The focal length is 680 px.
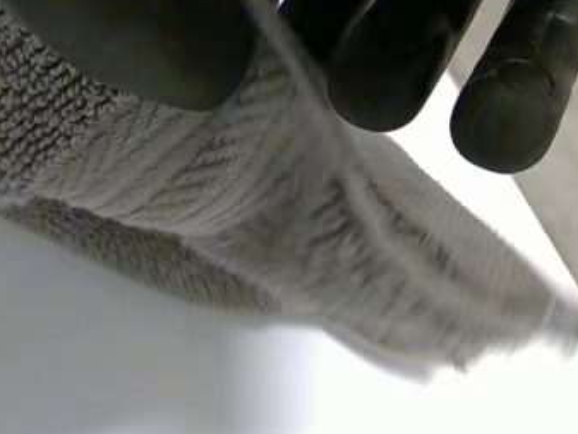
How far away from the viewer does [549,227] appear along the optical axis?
600 mm

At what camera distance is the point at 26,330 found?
12.43 inches

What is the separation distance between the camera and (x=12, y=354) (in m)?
0.31

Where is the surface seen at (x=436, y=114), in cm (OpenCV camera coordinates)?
(12.1, -8.5, 55.1)

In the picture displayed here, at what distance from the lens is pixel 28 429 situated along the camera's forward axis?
0.995 feet

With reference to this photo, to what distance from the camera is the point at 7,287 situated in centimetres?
31.6

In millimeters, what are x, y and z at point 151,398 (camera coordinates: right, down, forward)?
(-67, 89, 337)

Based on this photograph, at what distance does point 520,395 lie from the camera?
1.586ft

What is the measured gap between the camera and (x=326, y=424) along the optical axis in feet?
1.26

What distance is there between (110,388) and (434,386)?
212 millimetres

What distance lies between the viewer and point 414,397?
426 millimetres

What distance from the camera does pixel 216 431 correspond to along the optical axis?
0.35 metres

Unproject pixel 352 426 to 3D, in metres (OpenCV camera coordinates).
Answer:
(0.036, 0.119, 0.393)
